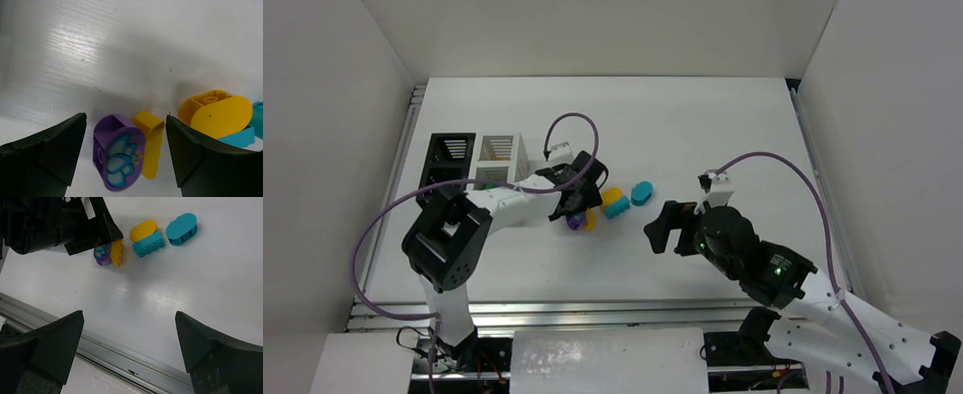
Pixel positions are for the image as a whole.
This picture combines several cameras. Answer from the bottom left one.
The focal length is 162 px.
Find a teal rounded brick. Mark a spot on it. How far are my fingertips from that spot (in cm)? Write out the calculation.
Where the fingertips would meet: at (128, 315), depth ≈ 14.9 cm
Teal rounded brick: at (181, 229), depth ≈ 30.9 cm
Ahead = object depth - fingertip depth = 30.9 - 14.9 = 16.0 cm
Right of the fingertips ≈ 9.6 cm
Down from the fingertips ≈ -14.4 cm
Straight-line distance = √(ahead² + right² + down²) = √(16.0² + 9.6² + (-14.4)²) = 23.6 cm
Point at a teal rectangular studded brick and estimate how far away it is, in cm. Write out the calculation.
Position in the image: (149, 243)
Edge pixels: (134, 251), (162, 237)
Span in the image = √((162 - 134)² + (251 - 237)²) = 31 px
Physical span ≈ 6.4 cm
Depth = focal length × physical span / span in the image = 162 × 6.4 / 31 = 33.4 cm
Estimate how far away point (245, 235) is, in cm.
29.0
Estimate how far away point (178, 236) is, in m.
0.310
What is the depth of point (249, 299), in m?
0.270
